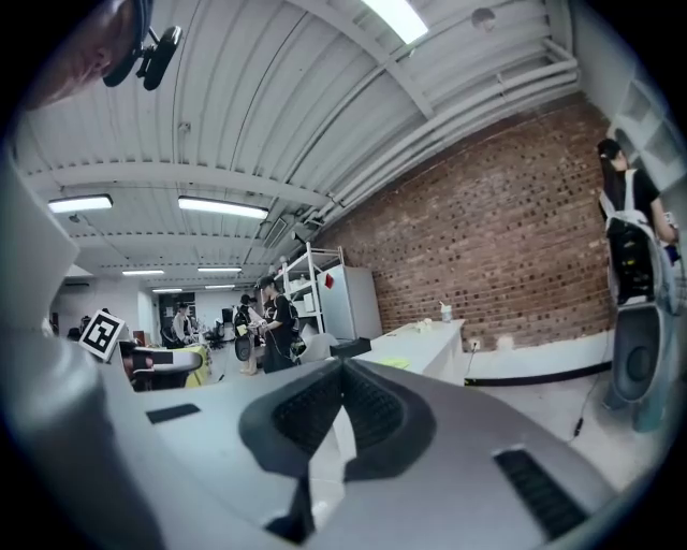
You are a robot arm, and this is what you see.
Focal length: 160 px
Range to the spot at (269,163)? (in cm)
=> 169 cm
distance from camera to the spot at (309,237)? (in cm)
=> 313 cm
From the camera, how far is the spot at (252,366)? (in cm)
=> 253 cm
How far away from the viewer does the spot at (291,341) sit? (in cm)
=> 184 cm
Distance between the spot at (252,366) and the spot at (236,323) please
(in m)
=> 0.88 m
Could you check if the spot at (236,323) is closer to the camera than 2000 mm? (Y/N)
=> N
